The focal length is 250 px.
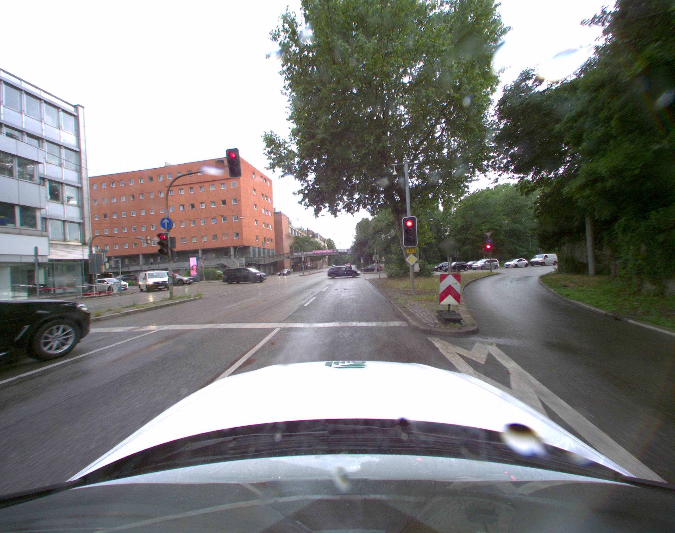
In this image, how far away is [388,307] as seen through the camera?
8957 millimetres

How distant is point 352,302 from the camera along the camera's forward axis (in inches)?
408

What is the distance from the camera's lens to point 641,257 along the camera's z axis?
966cm

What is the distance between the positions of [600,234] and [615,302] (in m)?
13.4

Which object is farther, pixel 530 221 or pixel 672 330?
pixel 530 221

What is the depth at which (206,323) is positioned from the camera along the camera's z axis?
7204 millimetres

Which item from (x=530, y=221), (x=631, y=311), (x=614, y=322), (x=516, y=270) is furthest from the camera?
(x=530, y=221)

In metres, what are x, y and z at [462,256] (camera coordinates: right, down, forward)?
(29.61, -2.16, 61.99)

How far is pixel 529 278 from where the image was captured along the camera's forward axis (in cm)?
2012

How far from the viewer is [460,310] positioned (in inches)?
303

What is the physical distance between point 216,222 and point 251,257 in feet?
38.9

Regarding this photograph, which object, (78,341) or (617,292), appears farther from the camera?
(617,292)

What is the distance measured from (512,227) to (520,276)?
4490cm

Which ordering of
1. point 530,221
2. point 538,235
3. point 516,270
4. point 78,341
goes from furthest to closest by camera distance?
point 530,221 → point 516,270 → point 538,235 → point 78,341

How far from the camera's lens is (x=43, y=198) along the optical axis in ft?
63.7

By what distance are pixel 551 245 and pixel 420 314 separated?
76.1 ft

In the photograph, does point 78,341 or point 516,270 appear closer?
point 78,341

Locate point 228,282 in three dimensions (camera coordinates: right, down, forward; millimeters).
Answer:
(-13440, 2047, 29807)

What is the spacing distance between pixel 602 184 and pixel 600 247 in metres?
15.3

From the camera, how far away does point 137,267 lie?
62143 millimetres

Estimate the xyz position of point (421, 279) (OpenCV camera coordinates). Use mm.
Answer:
(6133, 1106, 19600)

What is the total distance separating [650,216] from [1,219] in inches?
1308

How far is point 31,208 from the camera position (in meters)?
18.9
